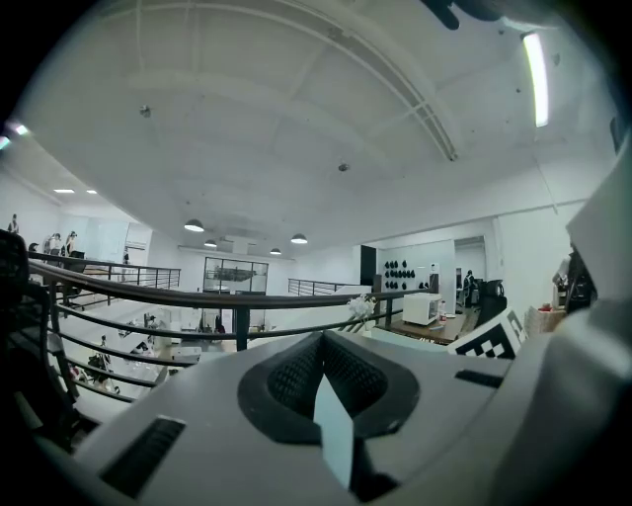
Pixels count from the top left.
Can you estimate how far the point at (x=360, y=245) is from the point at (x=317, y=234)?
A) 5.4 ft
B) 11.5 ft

A

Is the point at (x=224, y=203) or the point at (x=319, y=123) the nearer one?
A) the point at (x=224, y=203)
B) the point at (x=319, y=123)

B

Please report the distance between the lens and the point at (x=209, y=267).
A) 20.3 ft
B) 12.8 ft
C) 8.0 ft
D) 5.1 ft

A

